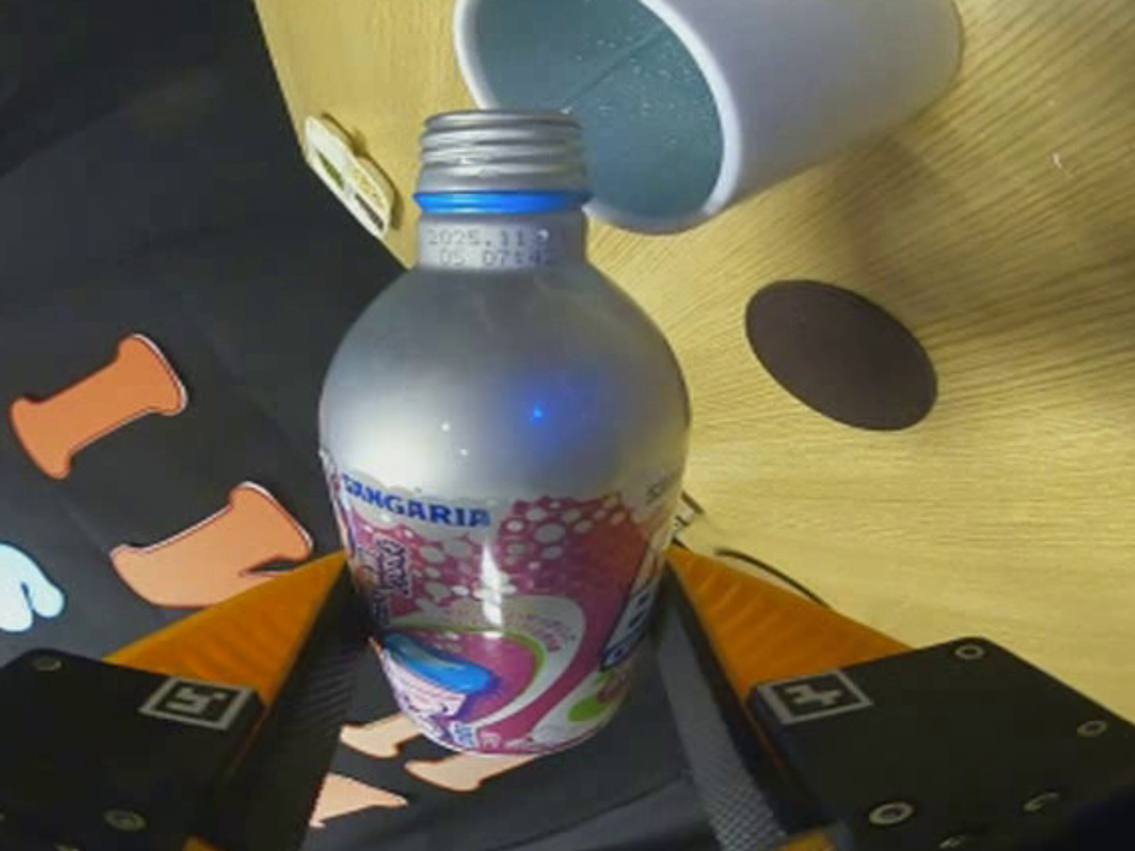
<question>The white cup near (740, 38) is how far from the bottle near (500, 398)? Answer in inches. Digits only.</question>
<answer>2.6</answer>
<question>Give your best guess for how wide the bottle is. Answer in inches. Digits only.</question>
<answer>2.3</answer>
